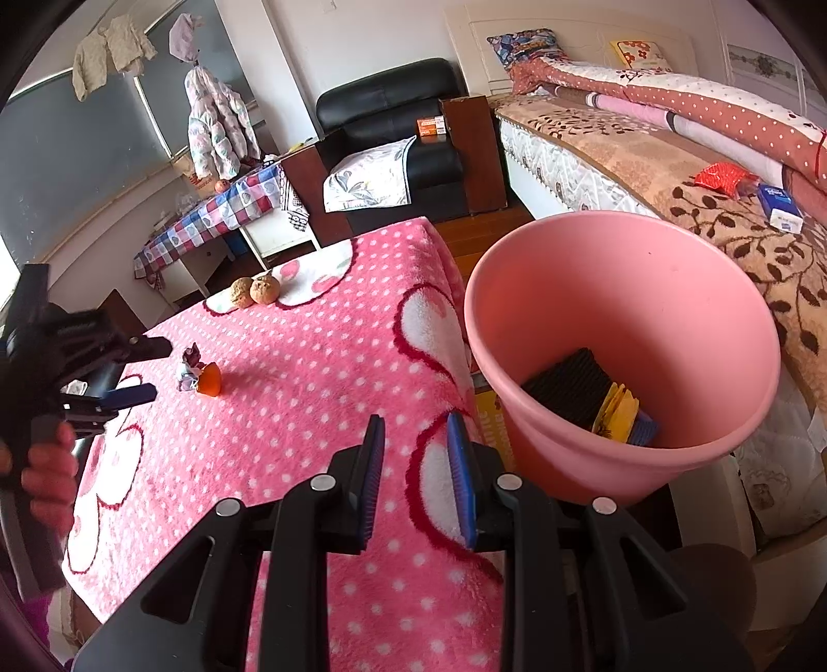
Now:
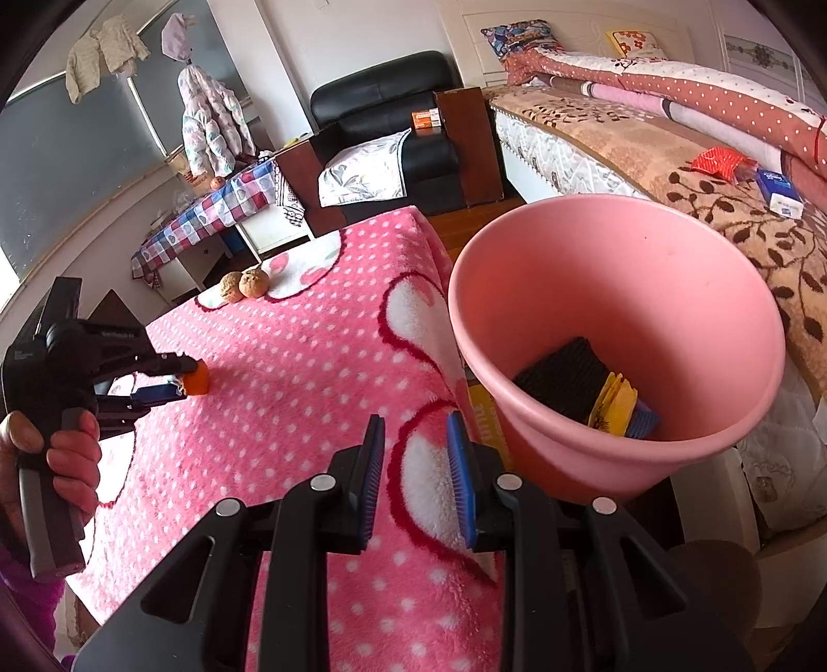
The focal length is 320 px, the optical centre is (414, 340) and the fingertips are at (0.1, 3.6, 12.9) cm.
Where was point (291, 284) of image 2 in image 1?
[303, 292]
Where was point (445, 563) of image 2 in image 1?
[463, 563]
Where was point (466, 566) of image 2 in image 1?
[482, 566]
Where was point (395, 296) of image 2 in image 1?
[409, 308]
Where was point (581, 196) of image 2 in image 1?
[589, 212]
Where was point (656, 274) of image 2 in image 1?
[659, 288]
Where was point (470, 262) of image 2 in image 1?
[483, 275]
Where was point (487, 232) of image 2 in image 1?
[499, 247]
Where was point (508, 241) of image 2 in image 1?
[519, 255]
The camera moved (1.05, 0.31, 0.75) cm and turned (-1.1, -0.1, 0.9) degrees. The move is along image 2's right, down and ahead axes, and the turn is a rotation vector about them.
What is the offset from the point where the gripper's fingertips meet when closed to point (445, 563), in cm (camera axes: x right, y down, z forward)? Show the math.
Same point in image 1: (463, 563)
Lens distortion: too large to triangulate
Depth ≈ 11.0 cm
Right of the camera ≈ 1.3 cm
Down from the camera ≈ 9.4 cm
Offset = (right, down, depth) − fingertips = (1.3, 9.4, 11.0) − (0.1, 3.6, 12.9) = (1.2, 5.8, -1.9) cm
Would closing now pinch that exact spot? no
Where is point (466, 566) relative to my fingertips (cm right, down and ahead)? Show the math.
Same point in image 1: (482, 566)
Lens distortion: too large to triangulate
Depth ≈ 11.1 cm
Right of the camera ≈ 2.2 cm
Down from the camera ≈ 9.7 cm
Offset = (right, down, depth) − fingertips = (2.2, 9.7, 11.1) − (0.1, 3.6, 12.9) = (2.1, 6.1, -1.8) cm
Would closing now pinch that exact spot? no
